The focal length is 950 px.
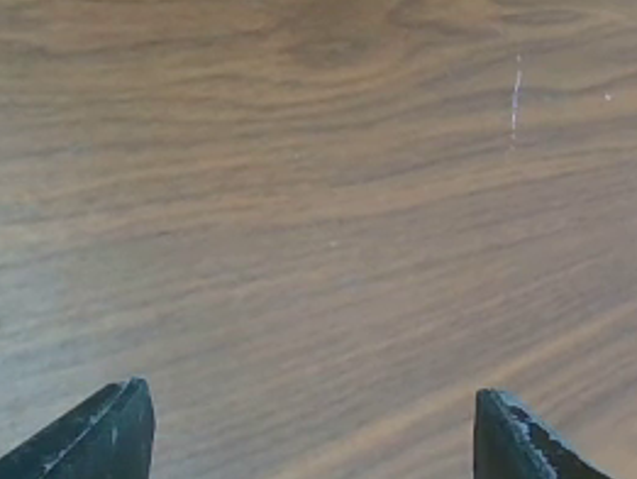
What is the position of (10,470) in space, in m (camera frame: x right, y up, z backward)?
(-0.034, -0.025, -0.106)

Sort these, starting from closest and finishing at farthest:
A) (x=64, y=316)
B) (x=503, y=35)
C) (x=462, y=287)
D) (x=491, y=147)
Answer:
(x=64, y=316) < (x=462, y=287) < (x=491, y=147) < (x=503, y=35)

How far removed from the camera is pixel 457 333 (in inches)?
12.97

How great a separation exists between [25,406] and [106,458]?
134mm

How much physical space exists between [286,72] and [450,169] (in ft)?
0.237

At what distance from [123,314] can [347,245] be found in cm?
8.2

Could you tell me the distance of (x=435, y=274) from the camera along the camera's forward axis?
332 mm

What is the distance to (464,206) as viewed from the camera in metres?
0.348

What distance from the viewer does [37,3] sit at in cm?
28.0

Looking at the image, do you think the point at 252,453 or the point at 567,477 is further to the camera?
the point at 252,453

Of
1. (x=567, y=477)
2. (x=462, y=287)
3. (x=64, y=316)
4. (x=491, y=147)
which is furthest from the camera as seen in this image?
(x=491, y=147)

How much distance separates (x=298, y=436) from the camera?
0.933 ft

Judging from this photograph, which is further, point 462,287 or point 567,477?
point 462,287

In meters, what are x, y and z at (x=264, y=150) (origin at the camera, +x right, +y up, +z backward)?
(-0.017, 0.029, -0.309)

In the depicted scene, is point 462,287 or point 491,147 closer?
point 462,287

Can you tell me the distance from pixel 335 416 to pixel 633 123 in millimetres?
213

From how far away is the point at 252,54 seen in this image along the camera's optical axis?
317mm

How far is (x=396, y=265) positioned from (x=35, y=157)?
4.85 inches

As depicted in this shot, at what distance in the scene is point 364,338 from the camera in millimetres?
308

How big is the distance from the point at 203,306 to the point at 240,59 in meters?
0.085

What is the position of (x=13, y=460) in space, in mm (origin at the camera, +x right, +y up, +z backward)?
(-35, -25, -110)

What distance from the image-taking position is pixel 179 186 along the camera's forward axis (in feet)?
0.944

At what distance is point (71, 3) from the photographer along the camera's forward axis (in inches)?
11.27
